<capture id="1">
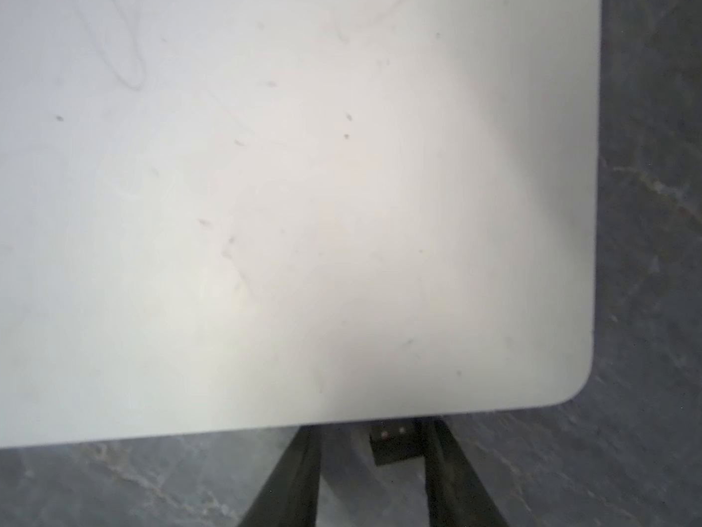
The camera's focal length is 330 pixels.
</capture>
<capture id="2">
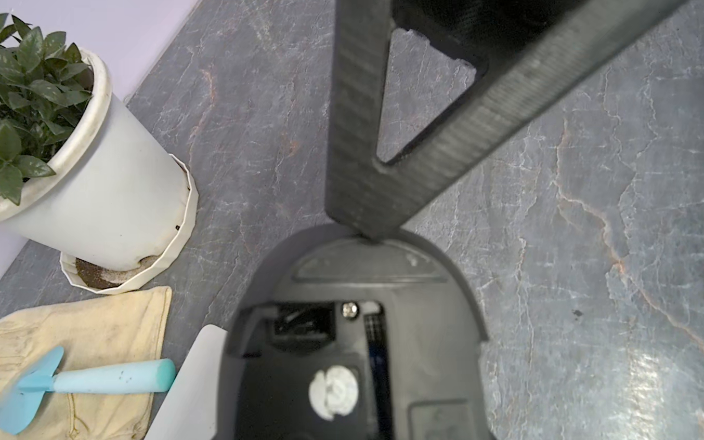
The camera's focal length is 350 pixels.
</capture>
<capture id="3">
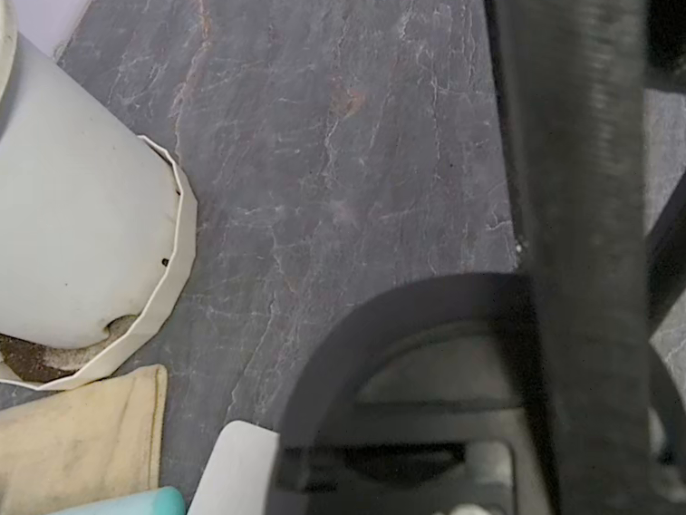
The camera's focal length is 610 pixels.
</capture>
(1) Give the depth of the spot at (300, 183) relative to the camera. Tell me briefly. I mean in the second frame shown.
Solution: Estimated at 36.9cm.
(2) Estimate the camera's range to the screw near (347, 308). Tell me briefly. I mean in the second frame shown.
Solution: 7.1cm or so.
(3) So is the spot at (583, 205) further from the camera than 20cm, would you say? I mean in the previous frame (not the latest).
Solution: Yes.
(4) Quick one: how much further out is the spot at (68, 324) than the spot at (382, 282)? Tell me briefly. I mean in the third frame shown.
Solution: The gap is 5.1cm.
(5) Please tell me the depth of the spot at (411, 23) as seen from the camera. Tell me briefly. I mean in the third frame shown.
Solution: 40.7cm, roughly.
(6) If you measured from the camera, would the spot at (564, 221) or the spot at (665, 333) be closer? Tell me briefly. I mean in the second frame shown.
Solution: Should be the spot at (665, 333).
